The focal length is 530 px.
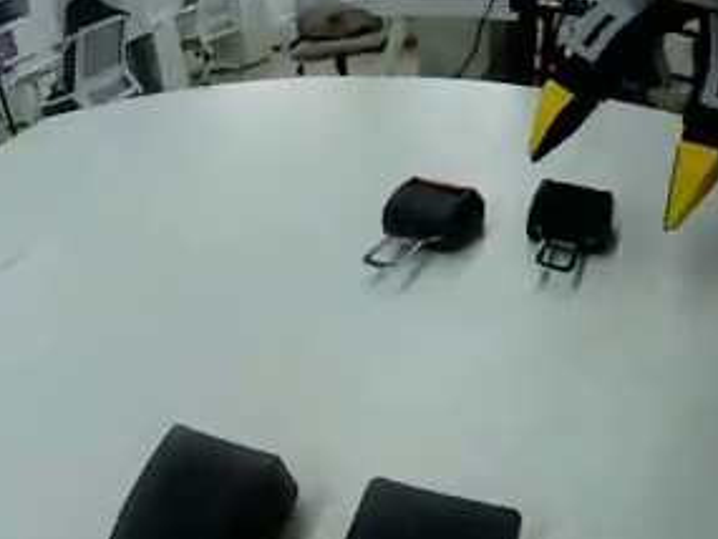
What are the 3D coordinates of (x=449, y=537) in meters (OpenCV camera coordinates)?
(0.024, 0.072, 0.130)

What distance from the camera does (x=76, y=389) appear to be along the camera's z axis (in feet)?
0.79

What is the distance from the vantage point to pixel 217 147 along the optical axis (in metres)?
0.49

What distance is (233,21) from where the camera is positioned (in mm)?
3750

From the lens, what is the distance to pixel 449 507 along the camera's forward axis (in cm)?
13.8

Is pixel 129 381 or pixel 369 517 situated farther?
pixel 129 381

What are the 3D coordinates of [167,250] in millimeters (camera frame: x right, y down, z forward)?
(-125, -16, 337)

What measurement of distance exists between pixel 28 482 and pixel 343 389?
0.495ft

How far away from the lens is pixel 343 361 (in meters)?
0.24

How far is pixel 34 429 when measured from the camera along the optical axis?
0.22m

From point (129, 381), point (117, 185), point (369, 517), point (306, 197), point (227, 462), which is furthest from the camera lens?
point (117, 185)

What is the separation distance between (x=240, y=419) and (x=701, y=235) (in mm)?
309

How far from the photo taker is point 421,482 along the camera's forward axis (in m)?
0.18

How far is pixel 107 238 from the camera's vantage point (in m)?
0.37

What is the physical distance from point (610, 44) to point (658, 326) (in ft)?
0.52

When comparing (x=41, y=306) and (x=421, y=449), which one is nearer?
(x=421, y=449)

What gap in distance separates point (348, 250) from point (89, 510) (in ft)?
0.65

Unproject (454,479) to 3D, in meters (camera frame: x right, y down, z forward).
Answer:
(0.035, 0.076, 0.181)

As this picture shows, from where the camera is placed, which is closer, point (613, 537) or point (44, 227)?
point (613, 537)

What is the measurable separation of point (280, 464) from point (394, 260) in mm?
153

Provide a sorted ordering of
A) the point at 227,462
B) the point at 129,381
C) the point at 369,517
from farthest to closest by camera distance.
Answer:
the point at 129,381 → the point at 227,462 → the point at 369,517

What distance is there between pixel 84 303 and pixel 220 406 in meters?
0.14

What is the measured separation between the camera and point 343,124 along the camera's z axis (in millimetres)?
498
